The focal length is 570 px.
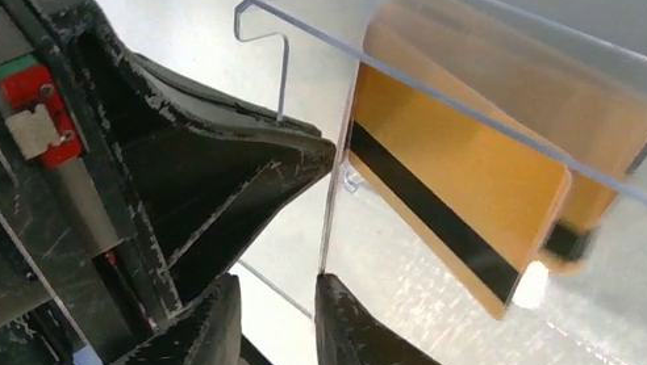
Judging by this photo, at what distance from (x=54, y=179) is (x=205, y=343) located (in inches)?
1.73

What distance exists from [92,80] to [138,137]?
2.2 cm

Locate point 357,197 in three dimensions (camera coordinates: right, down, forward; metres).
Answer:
(0.013, 0.007, 0.238)

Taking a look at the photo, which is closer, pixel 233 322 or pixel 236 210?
pixel 233 322

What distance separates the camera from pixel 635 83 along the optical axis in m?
0.156

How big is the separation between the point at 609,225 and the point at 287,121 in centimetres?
10.4

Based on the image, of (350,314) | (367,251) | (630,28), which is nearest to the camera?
(350,314)

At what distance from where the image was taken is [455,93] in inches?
6.75

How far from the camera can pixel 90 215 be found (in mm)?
115

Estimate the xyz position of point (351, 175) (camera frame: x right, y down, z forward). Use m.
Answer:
(0.011, -0.003, 0.234)

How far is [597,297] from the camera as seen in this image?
189 millimetres

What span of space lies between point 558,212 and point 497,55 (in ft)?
0.163

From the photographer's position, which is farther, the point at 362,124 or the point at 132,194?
the point at 362,124

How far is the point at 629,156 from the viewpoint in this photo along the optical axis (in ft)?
0.536

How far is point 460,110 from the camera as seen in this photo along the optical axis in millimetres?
164

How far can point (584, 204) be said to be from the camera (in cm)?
16.8

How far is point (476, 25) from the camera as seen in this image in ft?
0.577

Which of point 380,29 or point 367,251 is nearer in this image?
point 380,29

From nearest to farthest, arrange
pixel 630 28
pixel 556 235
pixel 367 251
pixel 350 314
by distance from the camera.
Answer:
pixel 350 314 → pixel 630 28 → pixel 556 235 → pixel 367 251

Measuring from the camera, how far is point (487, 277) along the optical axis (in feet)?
0.596

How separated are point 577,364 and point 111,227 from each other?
0.560 ft

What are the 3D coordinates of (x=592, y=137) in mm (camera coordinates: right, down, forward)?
(76, -13, 168)

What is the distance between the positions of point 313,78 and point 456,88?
0.070m
